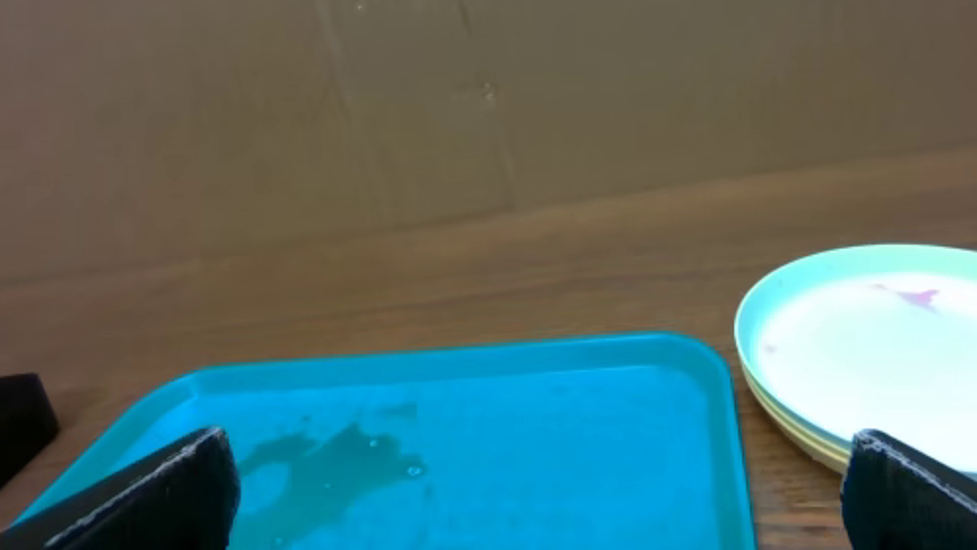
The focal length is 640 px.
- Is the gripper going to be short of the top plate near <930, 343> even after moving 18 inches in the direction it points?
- no
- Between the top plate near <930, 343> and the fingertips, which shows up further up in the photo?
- the top plate near <930, 343>
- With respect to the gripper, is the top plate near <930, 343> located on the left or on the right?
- right
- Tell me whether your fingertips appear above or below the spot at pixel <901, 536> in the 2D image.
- above
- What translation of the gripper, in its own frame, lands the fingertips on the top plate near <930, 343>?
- 8.4 inches right / 5.0 inches down / 8.5 inches forward
